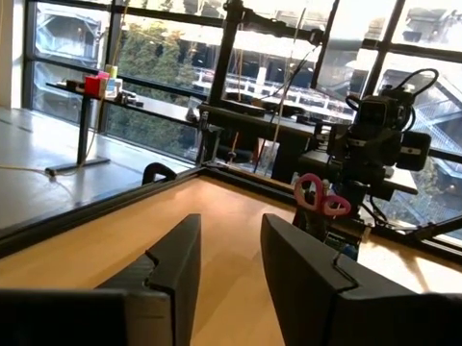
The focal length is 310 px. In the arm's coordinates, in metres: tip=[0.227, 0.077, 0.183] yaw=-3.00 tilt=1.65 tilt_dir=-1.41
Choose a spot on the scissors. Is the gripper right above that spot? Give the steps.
Scissors: at (326, 200)
Where the gripper would land: below the picture
Offset right in the picture ≈ 0.180 m
Offset up in the picture ≈ 0.297 m
Picture right, in the arm's axes = (cos(yaw), sin(yaw)) = (cos(-3.00), sin(-3.00)) = (-0.990, -0.141)
Picture up, in the arm's axes = (-sin(yaw), cos(yaw)) = (0.141, -0.990)
Move = offset right · picture right + offset up · picture up = 0.180 · (-0.990, -0.141) + 0.297 · (0.141, -0.990) = (-0.136, -0.319) m
New position = tip + move = (0.227, 0.077) + (-0.136, -0.319) = (0.091, -0.242) m
Length of the move = √((-0.136)² + (-0.319)²) = 0.347 m
Lined up (within 0.02 m)? 0.347 ≥ 0.02, so no
